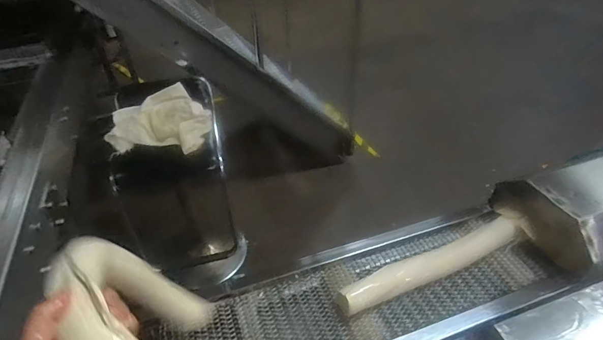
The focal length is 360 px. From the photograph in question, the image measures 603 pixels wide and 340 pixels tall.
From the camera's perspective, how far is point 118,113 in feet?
4.068

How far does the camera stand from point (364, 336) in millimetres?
554

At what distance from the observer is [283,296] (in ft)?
2.009

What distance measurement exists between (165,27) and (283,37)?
113.1 cm

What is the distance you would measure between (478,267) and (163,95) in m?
1.114

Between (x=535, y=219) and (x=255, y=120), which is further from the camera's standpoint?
(x=255, y=120)

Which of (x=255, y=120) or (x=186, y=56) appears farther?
(x=255, y=120)

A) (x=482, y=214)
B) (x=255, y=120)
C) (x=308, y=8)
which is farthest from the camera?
(x=308, y=8)

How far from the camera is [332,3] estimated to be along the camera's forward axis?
81.12 inches

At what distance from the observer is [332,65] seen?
2.345m

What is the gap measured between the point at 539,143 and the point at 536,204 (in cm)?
68.3

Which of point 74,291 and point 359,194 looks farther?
point 359,194

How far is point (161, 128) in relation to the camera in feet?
3.860

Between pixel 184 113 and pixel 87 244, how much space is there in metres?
0.888

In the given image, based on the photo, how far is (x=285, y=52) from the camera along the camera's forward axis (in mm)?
2420

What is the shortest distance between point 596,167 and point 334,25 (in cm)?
167.6

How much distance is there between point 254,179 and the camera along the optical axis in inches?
73.42

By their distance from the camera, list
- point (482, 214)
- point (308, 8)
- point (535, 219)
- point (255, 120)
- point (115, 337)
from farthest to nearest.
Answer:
point (308, 8)
point (255, 120)
point (482, 214)
point (535, 219)
point (115, 337)

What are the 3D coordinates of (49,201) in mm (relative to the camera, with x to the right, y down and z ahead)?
(-559, 69, 798)

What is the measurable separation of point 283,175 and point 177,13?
2.959 ft

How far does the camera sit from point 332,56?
2296mm

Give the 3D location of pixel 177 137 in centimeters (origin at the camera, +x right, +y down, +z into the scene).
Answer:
(-39.7, -10.5, 115.2)

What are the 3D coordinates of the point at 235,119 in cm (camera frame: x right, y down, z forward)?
(-32.4, -24.7, 176.1)
